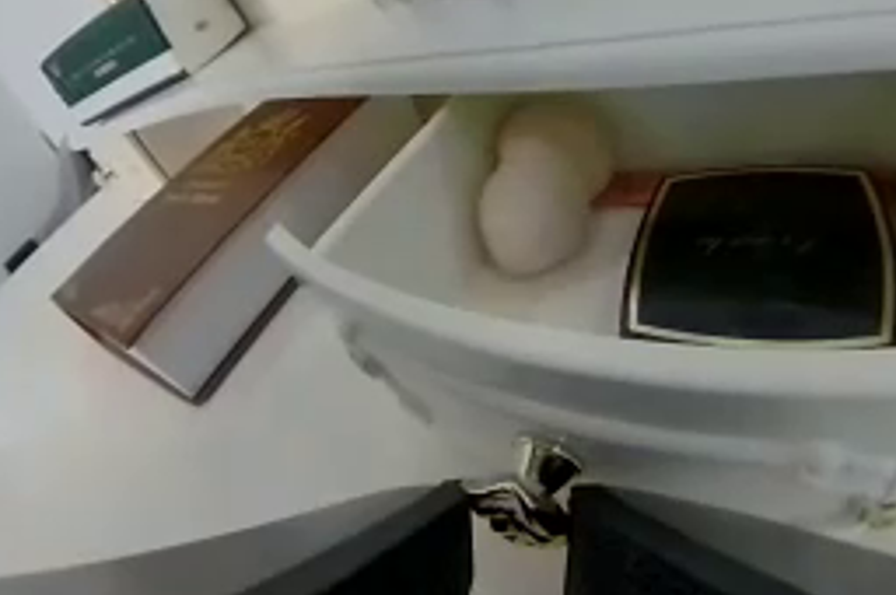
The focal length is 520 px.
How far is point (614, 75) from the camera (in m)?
0.121
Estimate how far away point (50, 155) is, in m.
1.215
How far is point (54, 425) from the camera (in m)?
0.260
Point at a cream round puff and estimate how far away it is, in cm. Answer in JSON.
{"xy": [544, 194], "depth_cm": 19.1}
